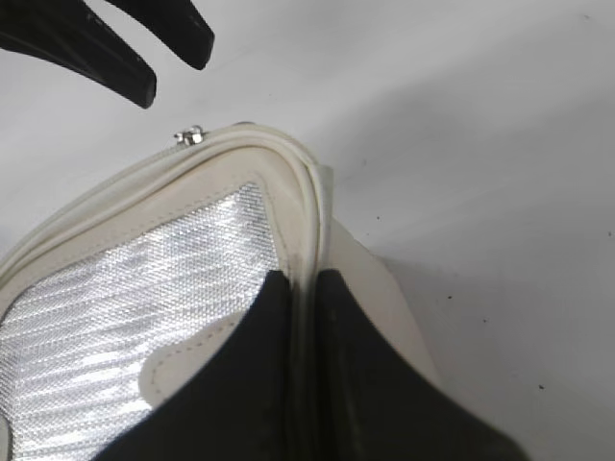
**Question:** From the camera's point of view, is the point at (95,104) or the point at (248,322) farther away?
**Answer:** the point at (95,104)

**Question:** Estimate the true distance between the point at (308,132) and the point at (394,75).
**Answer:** 6.1 cm

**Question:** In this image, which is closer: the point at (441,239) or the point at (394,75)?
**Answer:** the point at (441,239)

